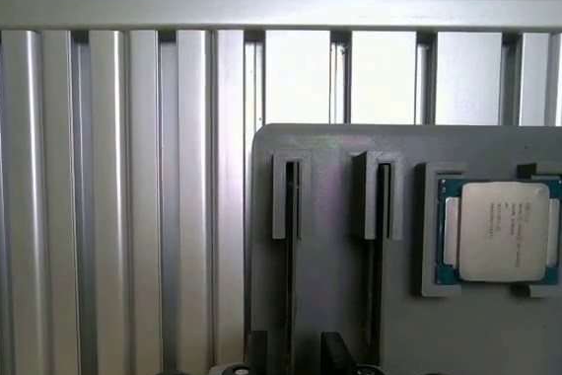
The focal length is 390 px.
[request] How wide does the hand have to open to take the square silver processor at x=504, y=217? Tell me briefly.
[reply] The square silver processor at x=504, y=217 has a width of 3.7 cm.
[request] The square silver processor at x=504, y=217 is how far from the camera? Tell me briefly.
[reply] The distance from the camera to the square silver processor at x=504, y=217 is 16.1 cm.
